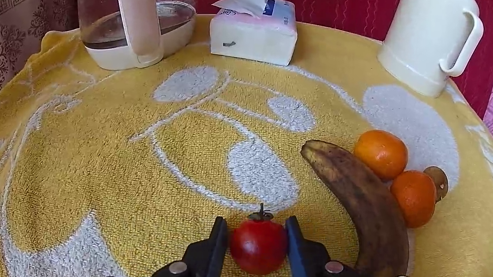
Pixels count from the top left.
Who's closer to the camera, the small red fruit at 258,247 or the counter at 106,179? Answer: the small red fruit
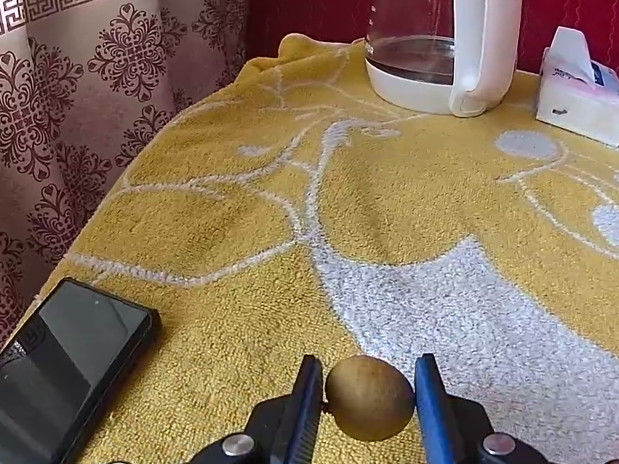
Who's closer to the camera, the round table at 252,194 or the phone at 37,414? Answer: the phone
